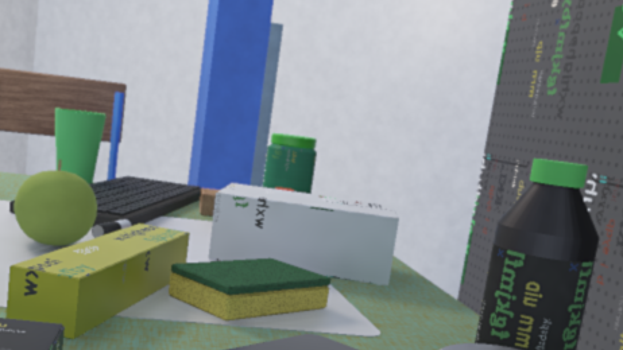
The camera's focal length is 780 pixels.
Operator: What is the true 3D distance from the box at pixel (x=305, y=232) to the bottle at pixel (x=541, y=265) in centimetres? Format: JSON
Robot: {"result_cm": 27.3}
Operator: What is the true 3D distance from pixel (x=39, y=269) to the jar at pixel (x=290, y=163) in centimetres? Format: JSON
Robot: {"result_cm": 69.8}
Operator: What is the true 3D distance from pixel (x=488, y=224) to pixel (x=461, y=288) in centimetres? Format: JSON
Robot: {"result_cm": 12.7}
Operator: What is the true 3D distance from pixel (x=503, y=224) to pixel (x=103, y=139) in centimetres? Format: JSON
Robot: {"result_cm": 206.6}
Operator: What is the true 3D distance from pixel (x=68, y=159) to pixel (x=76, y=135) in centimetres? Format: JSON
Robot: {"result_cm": 3.5}
